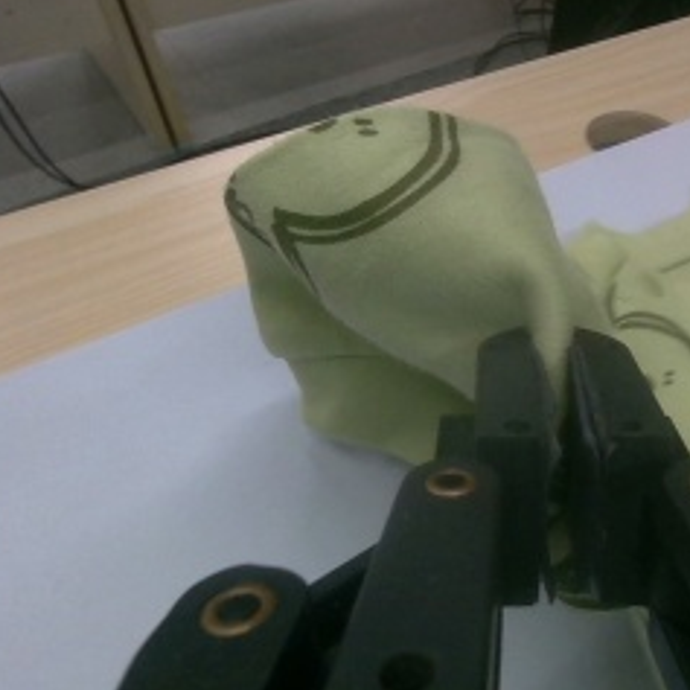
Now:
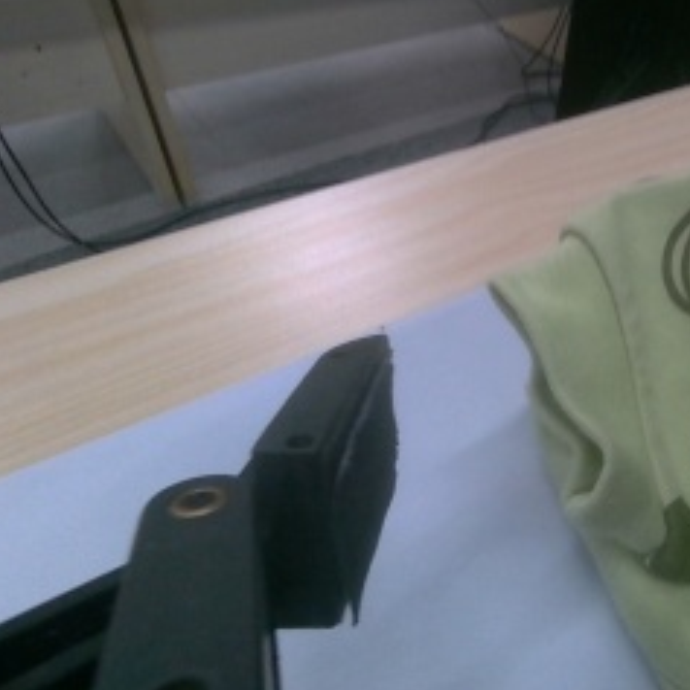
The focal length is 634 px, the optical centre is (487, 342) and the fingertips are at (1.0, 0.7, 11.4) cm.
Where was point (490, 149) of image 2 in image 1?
[466, 85]
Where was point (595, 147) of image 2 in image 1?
[564, 82]
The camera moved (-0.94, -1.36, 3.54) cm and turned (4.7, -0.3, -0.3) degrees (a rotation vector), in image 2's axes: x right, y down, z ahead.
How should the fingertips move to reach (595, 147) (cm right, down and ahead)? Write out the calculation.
In image 1: (564, 82)
Lens distortion: small
With the camera's turn undone = (564, 82) rotated by (-4.7, 0.3, 0.3) degrees = (566, 141)
Parallax in x = 566 - 595 = -29 px
Pixels from centre = 566 - 487 = 79 px
Depth = (focal length * move right - pixels from centre * move ahead) / parallax = (634 * (-0.94) - 79 * 3.54) / (-29) = (-595.96 - 279.66) / (-29) = -875.62 / (-29) = 30.2 cm
Right of the camera = (x - centre x) * depth / focal length = (595 - 487) * 30.2 / 634 = 5.1 cm
Down from the camera = (y - centre y) * depth / focal length = (147 - 342) * 30.2 / 634 = -9.3 cm
Offset = (right, down, depth) - fingertips = (5.1, -9.3, 30.2) - (1.0, 0.7, 11.4) = (4.1, -10.0, 18.8) cm
If I closed now, would that point be between the fingertips? no
